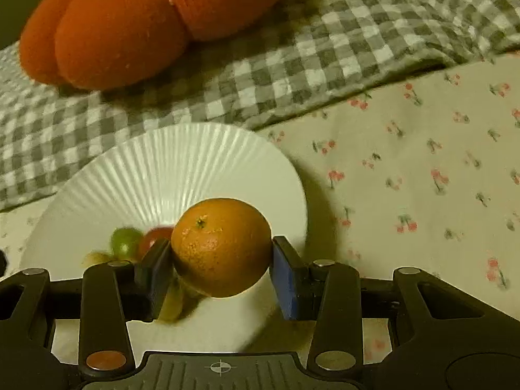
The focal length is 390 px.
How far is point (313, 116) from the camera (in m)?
0.30
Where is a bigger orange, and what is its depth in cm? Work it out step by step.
Position in the image: (222, 238)
Edges: (218, 198), (224, 297)
Size in pixels = √((224 − 218)² + (297 − 198)²) = 99 px
Actual size ≈ 3.4 cm
Distance from the camera = focal length × actual size / size in pixels = 390 × 3.4 / 99 = 13.4 cm
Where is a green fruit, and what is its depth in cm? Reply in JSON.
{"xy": [126, 238], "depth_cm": 25.8}
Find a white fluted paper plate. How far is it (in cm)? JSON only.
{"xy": [141, 186], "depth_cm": 30.3}
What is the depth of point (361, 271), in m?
0.21
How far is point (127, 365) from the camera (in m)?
0.06
